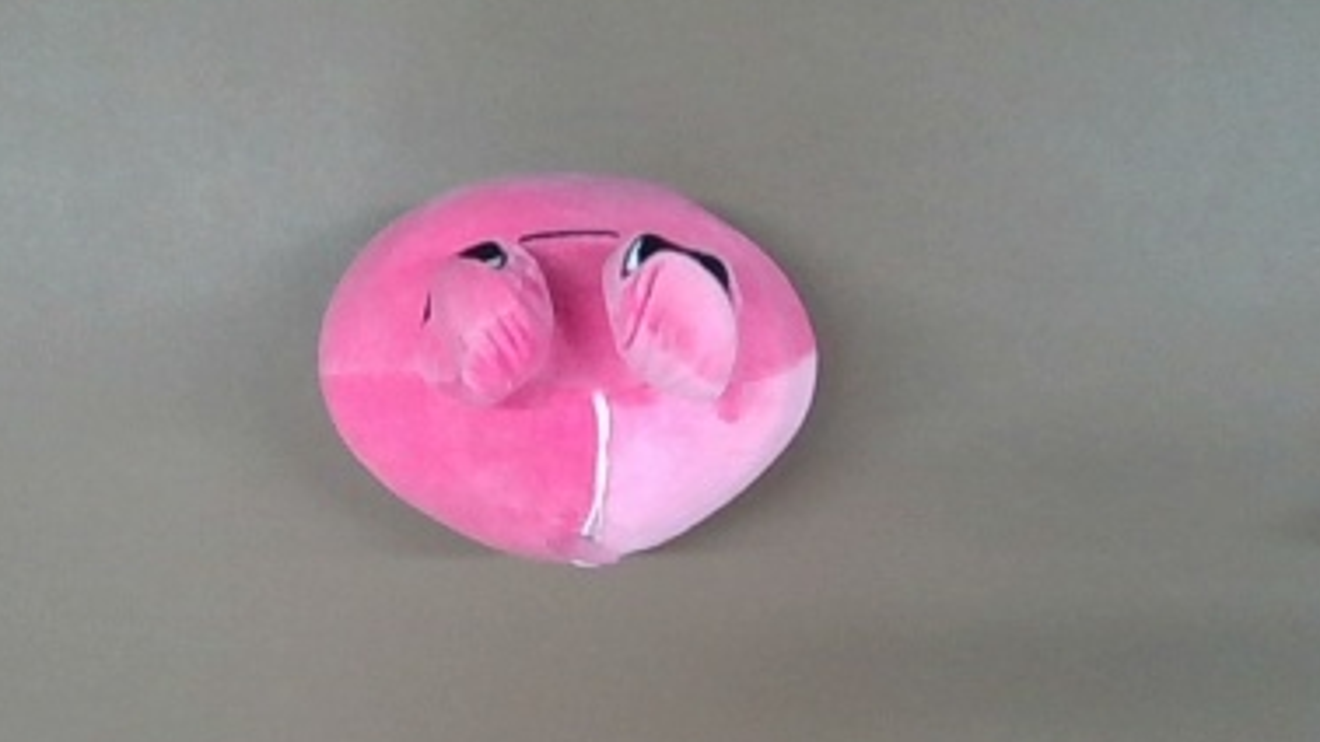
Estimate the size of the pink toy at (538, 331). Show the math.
Actual size ≈ 15.8 cm
Edges: (418, 211), (717, 510)
Size in pixels = sqrt((717 - 418)^2 + (510 - 211)^2) = 423 px
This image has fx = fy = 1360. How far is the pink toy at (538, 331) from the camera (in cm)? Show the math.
Depth = focal length * actual size / size in pixels = 1360 * 15.8 / 423 = 50.8 cm
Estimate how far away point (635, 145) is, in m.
0.58
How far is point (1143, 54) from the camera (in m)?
0.57
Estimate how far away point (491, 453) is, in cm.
48.6
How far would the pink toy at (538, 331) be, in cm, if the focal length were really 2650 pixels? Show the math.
Depth = focal length * actual size / size in pixels = 2650 * 15.8 / 423 = 99.0 cm
